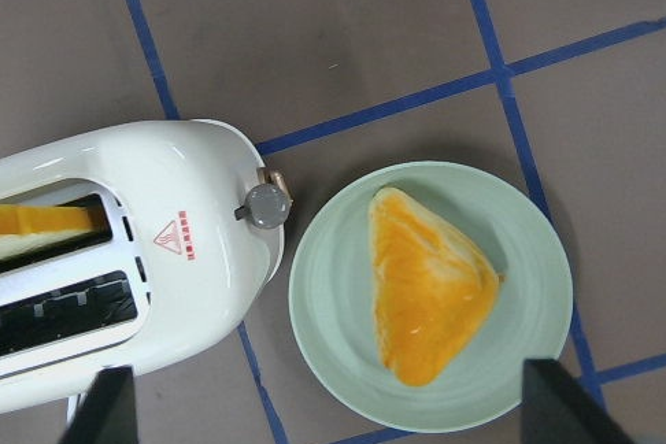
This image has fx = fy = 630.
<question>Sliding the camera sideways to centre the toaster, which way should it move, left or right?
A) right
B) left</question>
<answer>B</answer>
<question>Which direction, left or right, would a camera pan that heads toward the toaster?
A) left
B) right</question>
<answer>A</answer>
